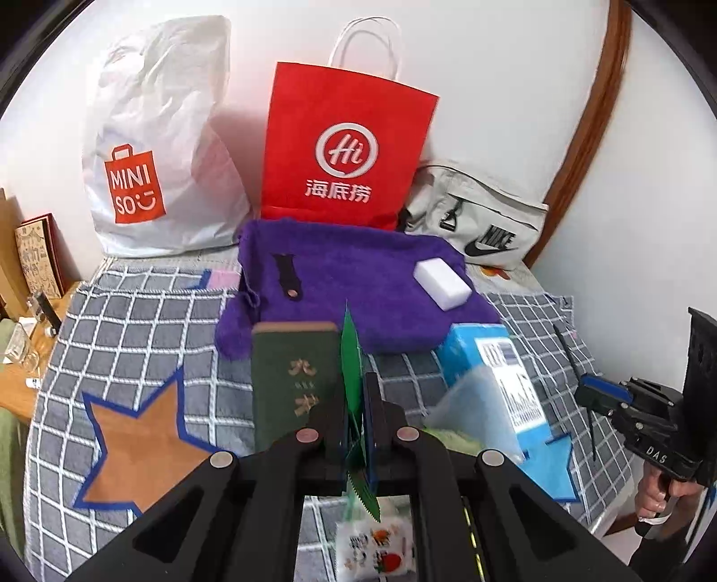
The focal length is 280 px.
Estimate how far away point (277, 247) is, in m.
0.383
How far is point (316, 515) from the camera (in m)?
0.180
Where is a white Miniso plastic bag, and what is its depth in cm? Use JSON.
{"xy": [162, 182], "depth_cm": 22.8}
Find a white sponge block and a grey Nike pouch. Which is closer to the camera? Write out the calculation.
White sponge block: pixel (437, 277), depth: about 38.9 cm
Grey Nike pouch: pixel (456, 203), depth: about 43.5 cm
Depths: 38.9 < 43.5
Closer: white sponge block
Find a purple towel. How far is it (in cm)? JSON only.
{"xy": [364, 267], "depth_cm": 41.0}
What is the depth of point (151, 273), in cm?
29.7
